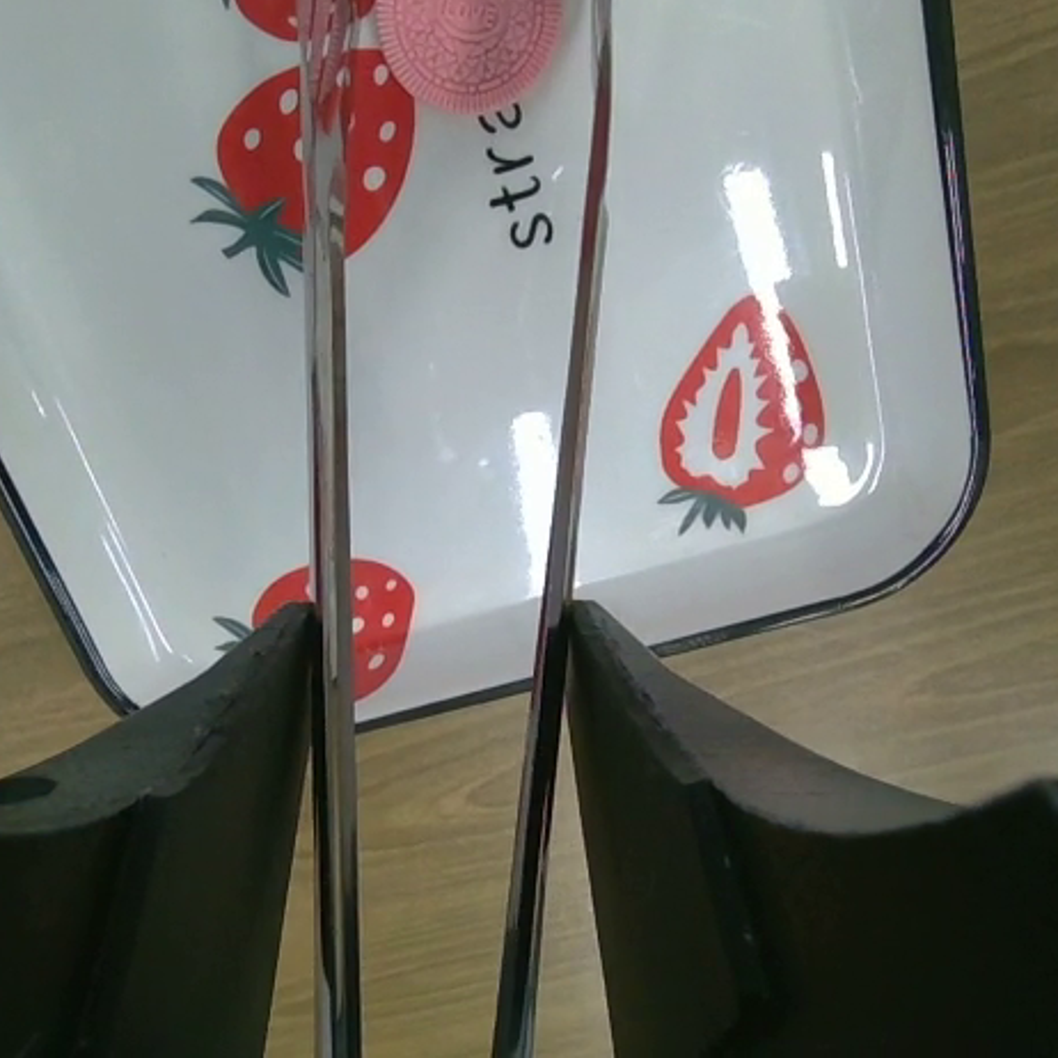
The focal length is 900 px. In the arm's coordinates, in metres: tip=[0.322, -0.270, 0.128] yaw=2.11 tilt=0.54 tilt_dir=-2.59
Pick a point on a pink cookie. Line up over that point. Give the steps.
Pink cookie: pixel (470, 24)
Going straight down, the gripper lands at: (446, 444)
Offset right in the image ≈ 0.007 m
Offset up in the image ≈ 0.107 m
Image right, in the arm's axes = (cos(yaw), sin(yaw)) = (cos(2.11), sin(2.11)) = (-0.513, 0.858)
Image up, in the arm's axes = (-sin(yaw), cos(yaw)) = (-0.858, -0.513)
Move = offset right * image right + offset up * image up = 0.007 * (-0.513, 0.858) + 0.107 * (-0.858, -0.513) = (-0.095, -0.049) m
Target = tip + move = (0.322, -0.270) + (-0.095, -0.049) = (0.227, -0.319) m
Distance to move = sqrt((-0.095)^2 + (-0.049)^2) = 0.107 m
Lined up to begin with (within 0.02 m)? 0.107 >= 0.02, so no
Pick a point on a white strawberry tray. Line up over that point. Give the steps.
White strawberry tray: pixel (124, 349)
Going straight down, the gripper lands at: (446, 444)
Offset right in the image ≈ -0.089 m
Offset up in the image ≈ 0.028 m
Image right, in the arm's axes = (cos(yaw), sin(yaw)) = (cos(2.11), sin(2.11)) = (-0.513, 0.858)
Image up, in the arm's axes = (-sin(yaw), cos(yaw)) = (-0.858, -0.513)
Move = offset right * image right + offset up * image up = -0.089 * (-0.513, 0.858) + 0.028 * (-0.858, -0.513) = (0.022, -0.091) m
Target = tip + move = (0.322, -0.270) + (0.022, -0.091) = (0.344, -0.361) m
Distance to move = sqrt(0.022^2 + (-0.091)^2) = 0.094 m
Lined up to begin with (within 0.02 m)? 0.094 >= 0.02, so no
